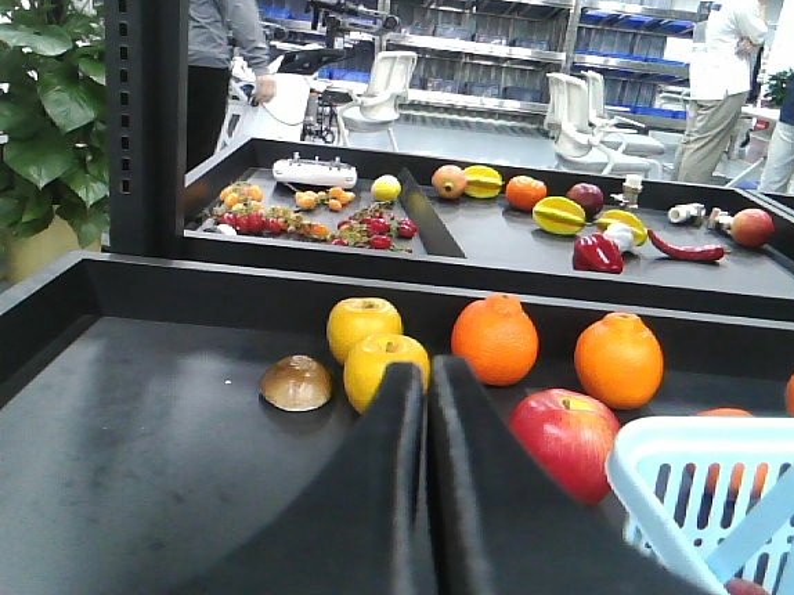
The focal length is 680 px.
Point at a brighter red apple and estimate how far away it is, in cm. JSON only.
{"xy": [751, 224], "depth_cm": 130.4}
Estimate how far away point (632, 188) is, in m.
1.399
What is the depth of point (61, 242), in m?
1.975
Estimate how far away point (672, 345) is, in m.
0.799
